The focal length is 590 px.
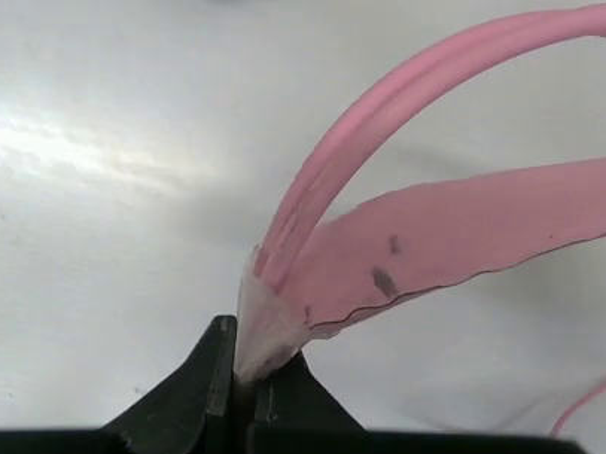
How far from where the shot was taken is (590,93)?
375 mm

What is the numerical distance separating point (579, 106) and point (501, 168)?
2.49 inches

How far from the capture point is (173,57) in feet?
1.095

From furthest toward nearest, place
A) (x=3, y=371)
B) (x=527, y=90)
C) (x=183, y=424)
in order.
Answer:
(x=527, y=90) > (x=3, y=371) > (x=183, y=424)

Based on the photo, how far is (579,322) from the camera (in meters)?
0.383

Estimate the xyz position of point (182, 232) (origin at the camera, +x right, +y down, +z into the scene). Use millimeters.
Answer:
(-70, 4, 340)

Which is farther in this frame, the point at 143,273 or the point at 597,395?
the point at 597,395

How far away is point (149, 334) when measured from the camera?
340mm

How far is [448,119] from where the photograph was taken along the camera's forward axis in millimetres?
361

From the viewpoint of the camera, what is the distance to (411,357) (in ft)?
1.201

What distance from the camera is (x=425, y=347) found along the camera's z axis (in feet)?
1.204

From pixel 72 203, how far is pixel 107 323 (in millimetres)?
73

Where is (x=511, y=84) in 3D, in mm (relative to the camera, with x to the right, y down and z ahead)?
(126, -86, 366)

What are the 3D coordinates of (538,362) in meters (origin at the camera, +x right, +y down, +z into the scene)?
(0.153, 0.088, 0.380)

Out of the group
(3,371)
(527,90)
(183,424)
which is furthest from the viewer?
(527,90)

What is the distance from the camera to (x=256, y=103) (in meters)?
0.343

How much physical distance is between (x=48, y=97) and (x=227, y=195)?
0.370 ft

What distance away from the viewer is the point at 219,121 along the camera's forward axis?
34.0cm

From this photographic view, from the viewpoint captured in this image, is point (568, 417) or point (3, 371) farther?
point (568, 417)

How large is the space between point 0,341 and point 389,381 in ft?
0.770

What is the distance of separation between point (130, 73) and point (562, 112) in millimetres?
261

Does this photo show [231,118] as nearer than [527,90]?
Yes

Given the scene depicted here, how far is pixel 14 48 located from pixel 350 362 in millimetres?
265
